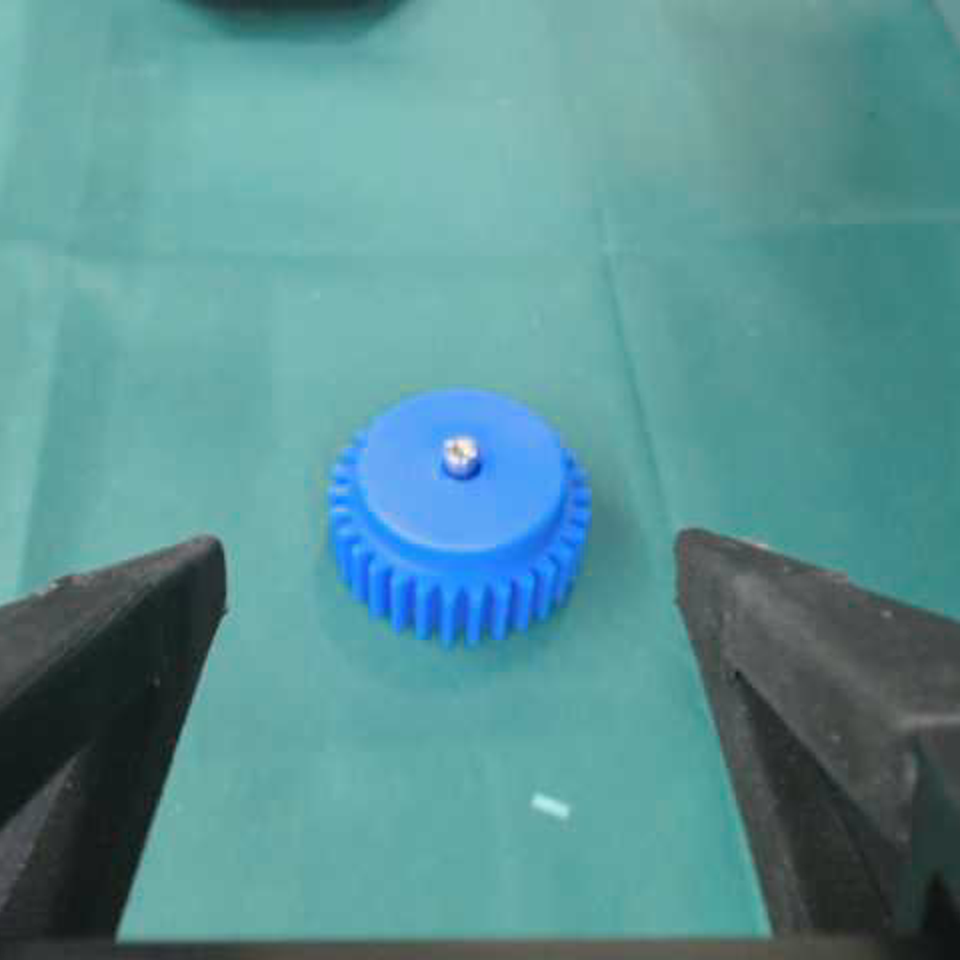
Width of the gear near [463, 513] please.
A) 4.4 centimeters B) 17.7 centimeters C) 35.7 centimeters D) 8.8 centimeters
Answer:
D) 8.8 centimeters
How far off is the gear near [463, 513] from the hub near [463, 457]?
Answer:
2.0 centimeters
